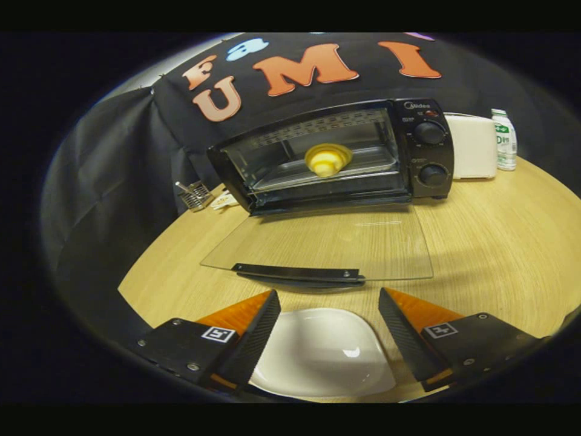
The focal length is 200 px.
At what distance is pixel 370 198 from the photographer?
0.274 m

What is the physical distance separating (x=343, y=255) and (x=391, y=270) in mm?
68

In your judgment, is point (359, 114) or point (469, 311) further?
point (359, 114)

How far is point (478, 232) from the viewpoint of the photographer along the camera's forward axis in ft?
0.544

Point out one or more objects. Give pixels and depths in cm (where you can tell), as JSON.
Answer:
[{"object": "toaster oven", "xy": [419, 151], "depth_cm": 19.4}, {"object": "wooden table", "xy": [510, 243]}]

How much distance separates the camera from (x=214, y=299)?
0.261 metres

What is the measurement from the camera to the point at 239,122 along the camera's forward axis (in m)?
0.879

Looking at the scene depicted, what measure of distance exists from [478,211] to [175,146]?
137.7 centimetres

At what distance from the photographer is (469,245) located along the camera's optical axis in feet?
0.525

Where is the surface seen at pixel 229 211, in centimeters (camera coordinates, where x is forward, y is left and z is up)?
(55.2, 17.6, 2.2)

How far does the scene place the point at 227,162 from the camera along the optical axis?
0.322m

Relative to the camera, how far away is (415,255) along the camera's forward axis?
19.1 cm

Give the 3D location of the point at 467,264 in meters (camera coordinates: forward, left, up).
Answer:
(0.144, -0.187, -0.057)

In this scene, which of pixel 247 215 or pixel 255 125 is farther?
pixel 255 125

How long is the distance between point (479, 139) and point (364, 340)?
0.379 m

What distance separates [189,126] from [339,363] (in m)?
1.303

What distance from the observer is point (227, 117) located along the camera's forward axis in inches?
34.19
